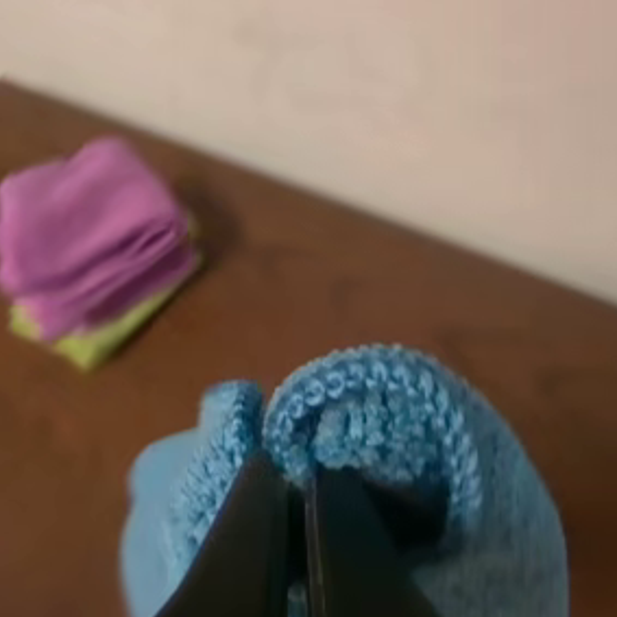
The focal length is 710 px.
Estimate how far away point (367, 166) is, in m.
0.731
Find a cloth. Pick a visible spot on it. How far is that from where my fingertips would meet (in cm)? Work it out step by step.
Where the fingertips would meet: at (284, 500), depth: about 9.5 cm
Cloth: at (90, 236), depth: about 61.9 cm
Ahead = object depth - fingertip depth = 61.9 - 9.5 = 52.4 cm
Right of the fingertips: about -17.1 cm
Down from the fingertips: about -3.9 cm
Distance = sqrt(ahead^2 + right^2 + down^2) = sqrt(52.4^2 + (-17.1)^2 + (-3.9)^2) = 55.3 cm
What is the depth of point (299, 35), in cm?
67.2
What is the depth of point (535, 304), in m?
0.641
